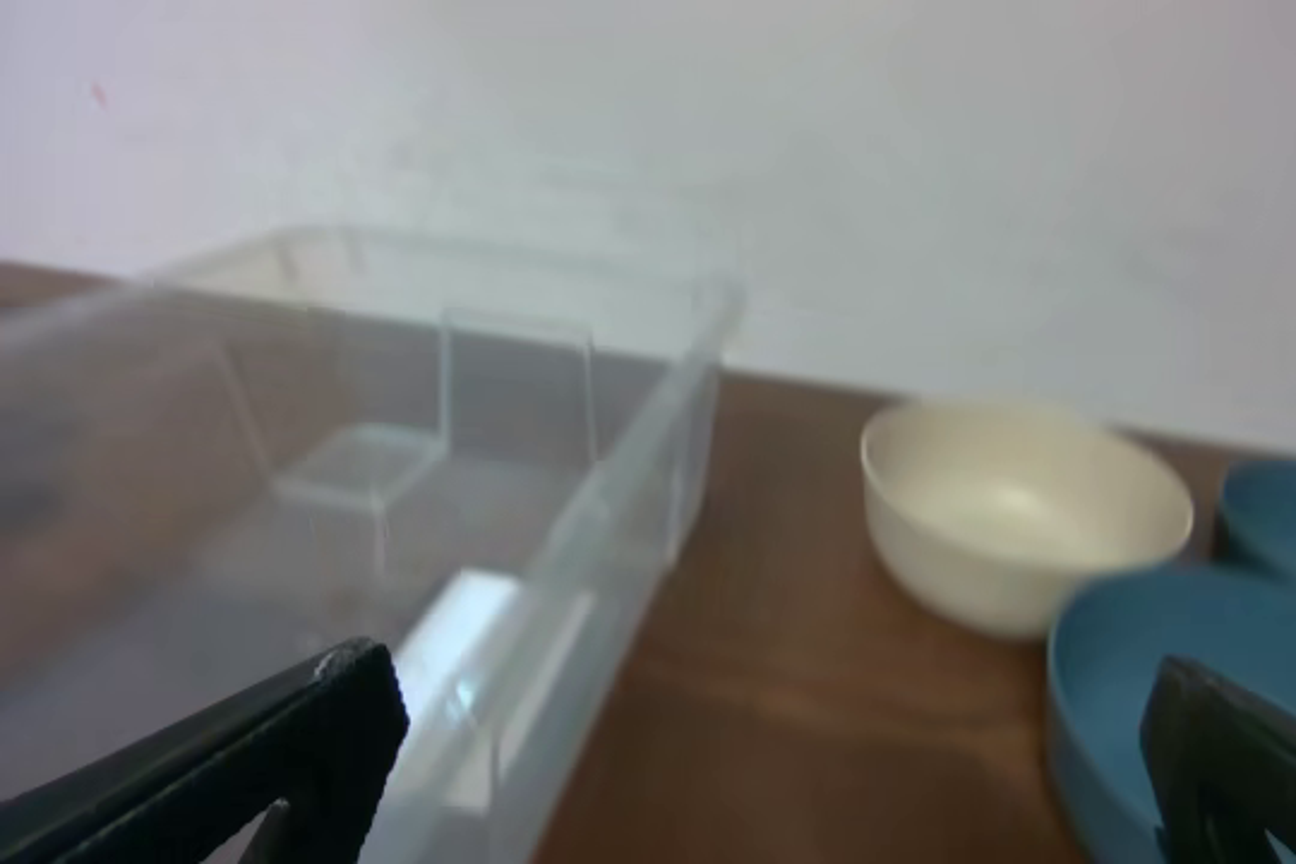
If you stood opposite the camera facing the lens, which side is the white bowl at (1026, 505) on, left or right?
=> left
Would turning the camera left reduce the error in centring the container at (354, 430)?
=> yes
